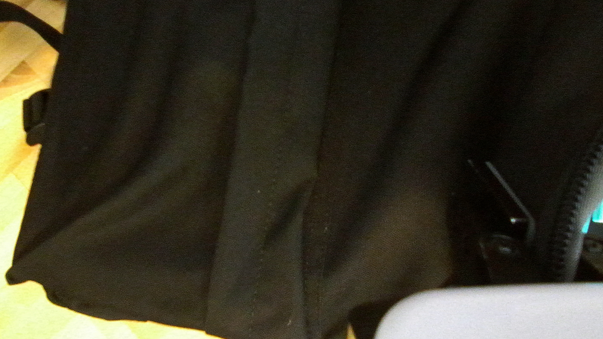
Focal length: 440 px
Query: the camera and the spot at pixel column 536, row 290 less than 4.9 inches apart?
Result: Yes
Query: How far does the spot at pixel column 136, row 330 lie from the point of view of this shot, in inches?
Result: 13.1 inches
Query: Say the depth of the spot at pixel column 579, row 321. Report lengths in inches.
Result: 2.9 inches
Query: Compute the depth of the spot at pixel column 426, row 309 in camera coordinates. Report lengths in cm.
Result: 7.8 centimeters
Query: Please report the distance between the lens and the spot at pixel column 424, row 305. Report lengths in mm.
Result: 79 millimeters
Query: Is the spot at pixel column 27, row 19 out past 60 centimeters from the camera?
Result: No
